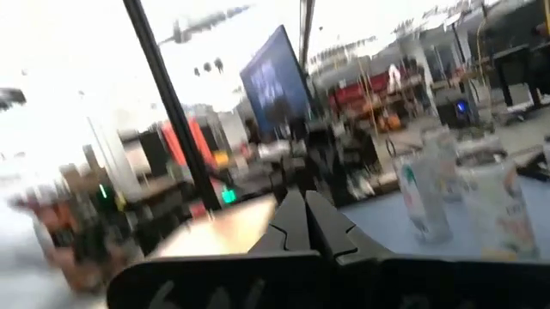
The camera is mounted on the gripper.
TCP lateral offset to the canned beverage at (485, 170) ... right: 0.219 m
forward reach from the jaw tips to the canned beverage at (485, 170) ... 0.185 m
